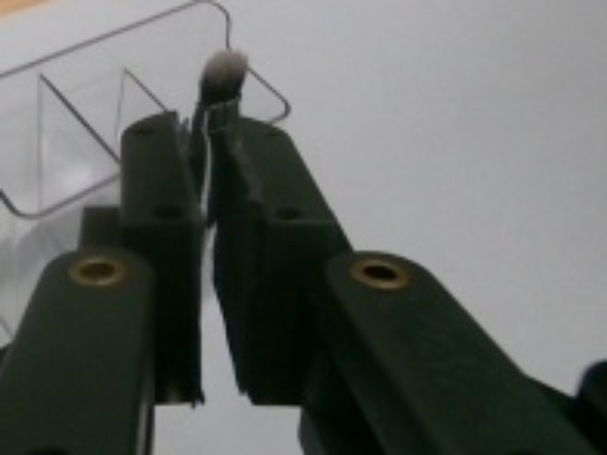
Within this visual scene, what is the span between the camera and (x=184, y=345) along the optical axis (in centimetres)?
8.9

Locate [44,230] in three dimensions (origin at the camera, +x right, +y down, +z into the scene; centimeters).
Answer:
(-8.1, 0.1, 20.1)

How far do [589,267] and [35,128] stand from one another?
305 millimetres

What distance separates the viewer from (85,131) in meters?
0.230

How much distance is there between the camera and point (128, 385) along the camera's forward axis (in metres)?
0.061

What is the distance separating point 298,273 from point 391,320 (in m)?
0.019

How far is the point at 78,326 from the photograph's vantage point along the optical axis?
0.221ft

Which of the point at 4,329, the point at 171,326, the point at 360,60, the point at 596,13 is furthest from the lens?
the point at 596,13

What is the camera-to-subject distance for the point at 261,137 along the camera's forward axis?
0.110 metres

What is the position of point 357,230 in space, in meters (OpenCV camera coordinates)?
(0.027, 0.002, 0.370)

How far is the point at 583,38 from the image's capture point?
1.794ft

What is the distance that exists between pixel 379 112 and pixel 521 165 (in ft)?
0.296

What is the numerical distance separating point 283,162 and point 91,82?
183 mm

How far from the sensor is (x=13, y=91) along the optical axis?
232mm

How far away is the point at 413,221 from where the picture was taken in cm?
38.7

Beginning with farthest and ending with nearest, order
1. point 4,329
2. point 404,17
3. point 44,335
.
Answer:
point 404,17
point 4,329
point 44,335

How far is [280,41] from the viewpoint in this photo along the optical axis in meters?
0.448

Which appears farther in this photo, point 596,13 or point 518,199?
point 596,13

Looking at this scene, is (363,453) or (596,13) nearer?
(363,453)

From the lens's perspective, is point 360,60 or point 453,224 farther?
point 360,60

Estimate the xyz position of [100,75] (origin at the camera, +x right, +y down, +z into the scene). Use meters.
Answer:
(-0.082, -0.062, 0.263)

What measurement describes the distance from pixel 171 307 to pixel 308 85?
1.172 ft

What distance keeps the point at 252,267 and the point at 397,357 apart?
2.8cm
